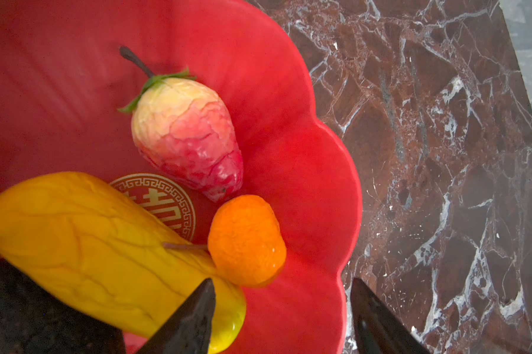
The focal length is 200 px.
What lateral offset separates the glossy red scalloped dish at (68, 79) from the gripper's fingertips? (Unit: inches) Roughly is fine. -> Left: 4 inches.
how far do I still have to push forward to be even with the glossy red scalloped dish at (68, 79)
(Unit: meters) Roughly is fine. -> 0.06 meters.
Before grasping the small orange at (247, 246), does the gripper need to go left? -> Yes.
